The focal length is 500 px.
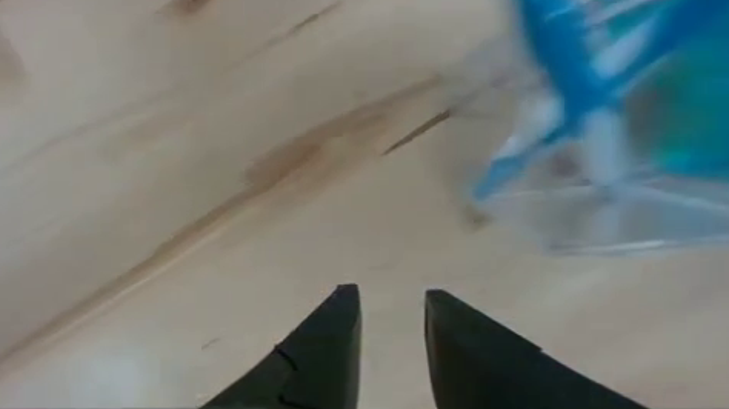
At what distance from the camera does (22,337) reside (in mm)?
191

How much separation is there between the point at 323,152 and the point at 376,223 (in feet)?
0.110

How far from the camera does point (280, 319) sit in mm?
195

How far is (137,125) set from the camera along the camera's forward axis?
18.3cm

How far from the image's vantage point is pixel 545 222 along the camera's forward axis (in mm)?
194

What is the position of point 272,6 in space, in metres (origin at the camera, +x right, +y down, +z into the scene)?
(-0.033, -0.071, 0.180)

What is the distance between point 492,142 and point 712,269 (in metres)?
0.103

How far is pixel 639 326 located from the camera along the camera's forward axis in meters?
0.201

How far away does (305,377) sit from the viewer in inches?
2.60

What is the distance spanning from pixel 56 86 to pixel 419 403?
0.186 metres

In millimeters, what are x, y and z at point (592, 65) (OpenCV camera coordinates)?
(80, -49, 179)

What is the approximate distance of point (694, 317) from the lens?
7.95 inches

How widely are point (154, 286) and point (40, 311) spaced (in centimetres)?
4.7

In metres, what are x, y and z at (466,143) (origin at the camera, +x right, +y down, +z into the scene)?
(0.038, -0.023, 0.189)

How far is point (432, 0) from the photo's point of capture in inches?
7.17

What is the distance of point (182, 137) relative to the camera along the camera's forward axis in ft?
0.605

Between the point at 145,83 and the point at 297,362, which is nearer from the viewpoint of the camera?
the point at 297,362

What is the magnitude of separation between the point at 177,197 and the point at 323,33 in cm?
8.2

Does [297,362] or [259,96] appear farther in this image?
[259,96]

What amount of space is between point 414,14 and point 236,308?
0.130m

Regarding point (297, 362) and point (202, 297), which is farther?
point (202, 297)
